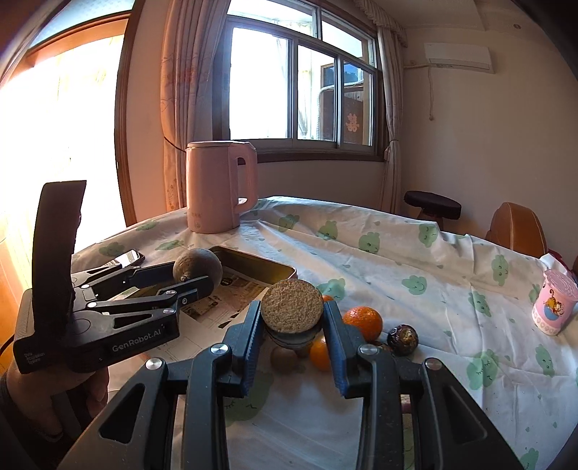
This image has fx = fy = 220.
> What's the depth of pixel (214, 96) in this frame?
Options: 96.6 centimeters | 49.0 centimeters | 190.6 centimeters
96.6 centimeters
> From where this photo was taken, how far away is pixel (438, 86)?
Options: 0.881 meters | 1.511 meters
1.511 meters
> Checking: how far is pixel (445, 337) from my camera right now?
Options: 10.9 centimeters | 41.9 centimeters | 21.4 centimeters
21.4 centimeters
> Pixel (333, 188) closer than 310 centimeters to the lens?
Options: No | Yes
Yes
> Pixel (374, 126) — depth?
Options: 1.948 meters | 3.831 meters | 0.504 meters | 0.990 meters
1.948 meters
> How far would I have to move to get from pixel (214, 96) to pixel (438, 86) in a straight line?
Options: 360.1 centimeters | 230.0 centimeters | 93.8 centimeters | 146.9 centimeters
230.0 centimeters
